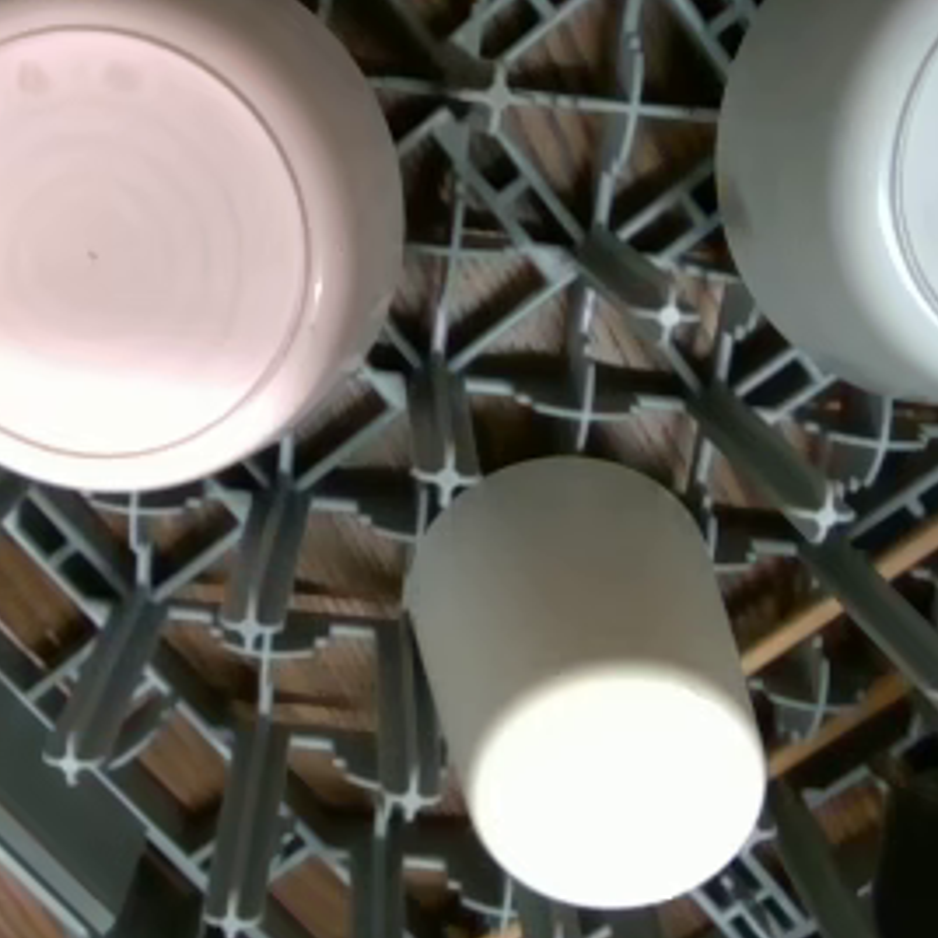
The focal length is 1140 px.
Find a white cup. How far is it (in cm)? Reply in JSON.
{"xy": [572, 631], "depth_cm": 21.6}
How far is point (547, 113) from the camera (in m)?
0.279
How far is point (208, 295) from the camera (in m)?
0.211
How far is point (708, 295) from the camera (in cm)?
29.1
